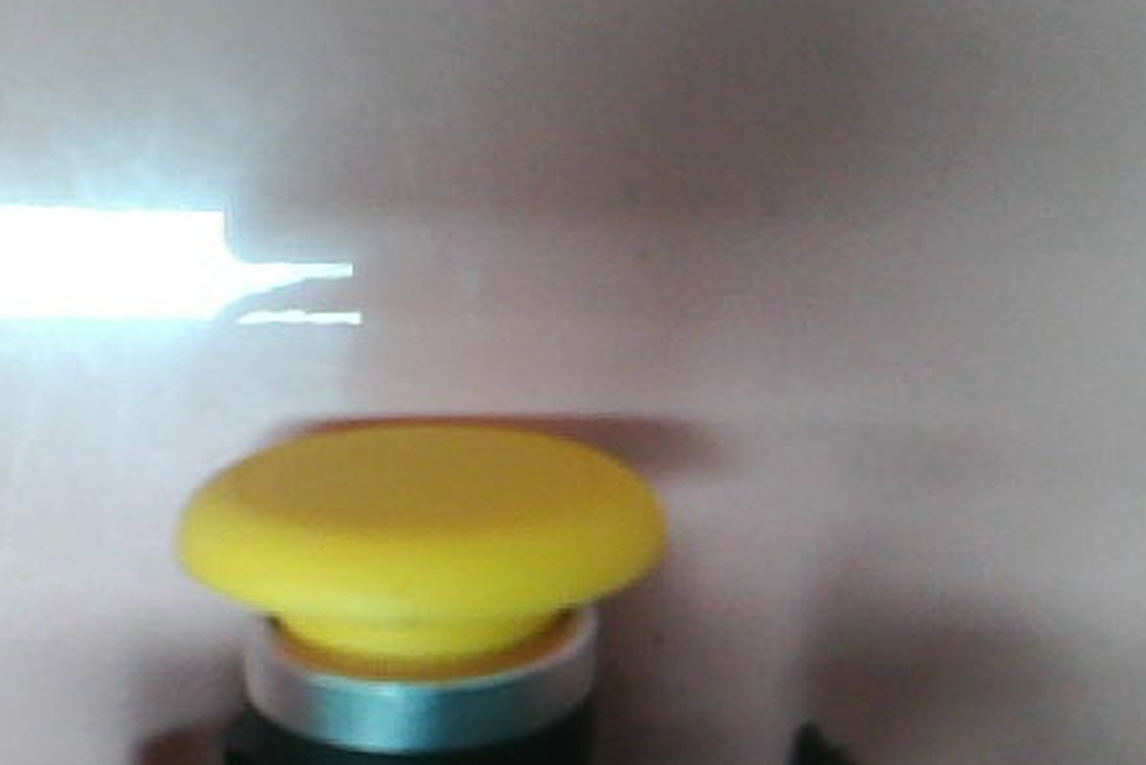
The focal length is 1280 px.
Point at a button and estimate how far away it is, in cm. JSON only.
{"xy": [418, 554], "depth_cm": 9.1}
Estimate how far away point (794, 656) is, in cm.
13.1
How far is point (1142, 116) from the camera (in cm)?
12.0
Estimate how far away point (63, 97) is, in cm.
11.9
